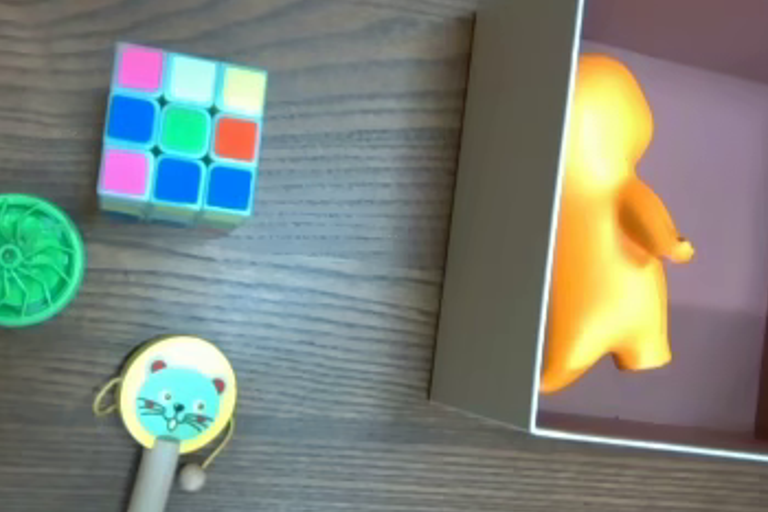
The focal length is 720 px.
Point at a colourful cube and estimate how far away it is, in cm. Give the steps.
Location: (183, 130)
Edge pixels: (107, 128), (259, 148)
Size in pixels = √((259 − 107)² + (148 − 128)²) = 153 px
Actual size ≈ 5.4 cm
Depth = focal length × actual size / size in pixels = 720 × 5.4 / 153 = 25.4 cm
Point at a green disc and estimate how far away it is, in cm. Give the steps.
Location: (12, 240)
Edge pixels: (14, 194), (14, 326)
Size in pixels = 326 − 194 = 132 px
Actual size ≈ 5.1 cm
Depth = focal length × actual size / size in pixels = 720 × 5.1 / 132 = 27.8 cm
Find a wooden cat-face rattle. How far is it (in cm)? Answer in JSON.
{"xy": [178, 394], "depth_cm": 29.6}
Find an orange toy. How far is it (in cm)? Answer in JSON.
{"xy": [606, 299], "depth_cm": 29.1}
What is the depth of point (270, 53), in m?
0.322
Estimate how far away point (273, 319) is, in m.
0.321
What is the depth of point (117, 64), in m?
0.252
